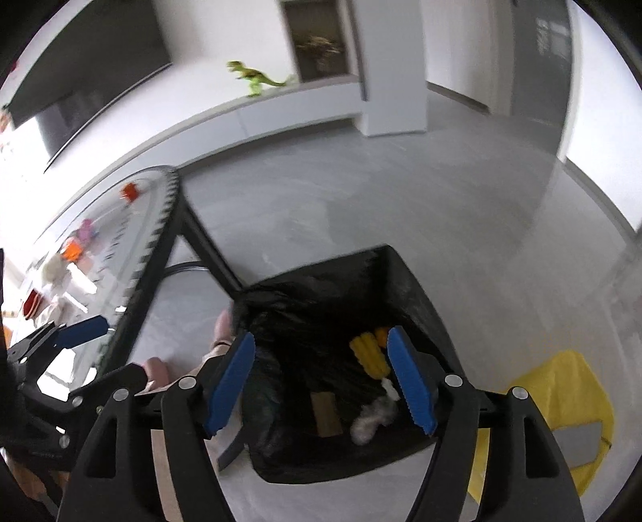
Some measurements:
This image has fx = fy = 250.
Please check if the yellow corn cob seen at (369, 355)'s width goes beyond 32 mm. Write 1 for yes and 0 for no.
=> 1
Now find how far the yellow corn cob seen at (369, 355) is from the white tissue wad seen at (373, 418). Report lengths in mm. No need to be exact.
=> 136 mm
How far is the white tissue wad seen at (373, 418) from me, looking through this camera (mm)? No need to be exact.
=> Roughly 416 mm from the viewpoint.
